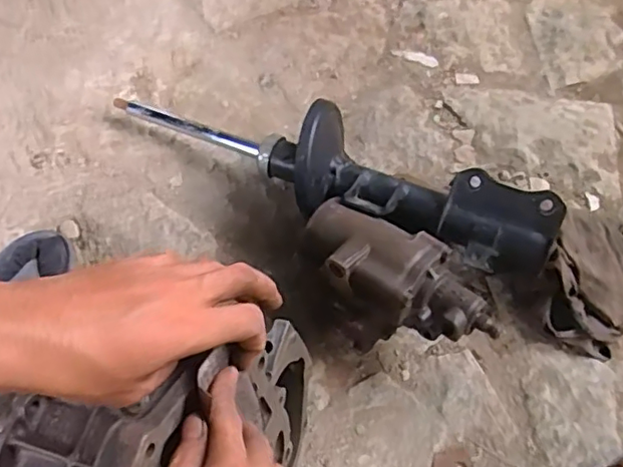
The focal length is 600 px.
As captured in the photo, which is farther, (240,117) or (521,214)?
(240,117)

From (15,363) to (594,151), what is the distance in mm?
841

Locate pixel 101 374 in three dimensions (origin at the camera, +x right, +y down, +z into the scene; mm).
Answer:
(-98, 66, 282)

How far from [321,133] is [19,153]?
1.460 feet

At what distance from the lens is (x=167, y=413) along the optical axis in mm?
297

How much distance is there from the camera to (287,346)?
0.546 m

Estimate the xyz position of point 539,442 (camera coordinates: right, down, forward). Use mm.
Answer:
(262, 241, 690)

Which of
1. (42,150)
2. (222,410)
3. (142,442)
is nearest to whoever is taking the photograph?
(142,442)

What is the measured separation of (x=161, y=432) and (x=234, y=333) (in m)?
0.061

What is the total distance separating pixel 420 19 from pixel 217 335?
2.703ft

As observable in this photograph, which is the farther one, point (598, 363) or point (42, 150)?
point (42, 150)

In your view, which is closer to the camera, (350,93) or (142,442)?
(142,442)

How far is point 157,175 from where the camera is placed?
84.8 cm

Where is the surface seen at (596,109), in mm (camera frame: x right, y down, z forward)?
(438, -190, 922)

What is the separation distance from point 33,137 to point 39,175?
0.240 ft

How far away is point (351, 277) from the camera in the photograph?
2.117ft

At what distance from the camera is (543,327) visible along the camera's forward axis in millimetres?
727

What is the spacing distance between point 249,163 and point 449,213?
30.0 cm

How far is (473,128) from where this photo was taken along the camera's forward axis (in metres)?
0.897

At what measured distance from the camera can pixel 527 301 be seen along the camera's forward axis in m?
0.728

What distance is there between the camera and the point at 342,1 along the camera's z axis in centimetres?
102.7

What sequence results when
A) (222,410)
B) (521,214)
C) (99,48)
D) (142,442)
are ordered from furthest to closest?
(99,48), (521,214), (222,410), (142,442)

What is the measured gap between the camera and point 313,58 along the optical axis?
0.958 metres
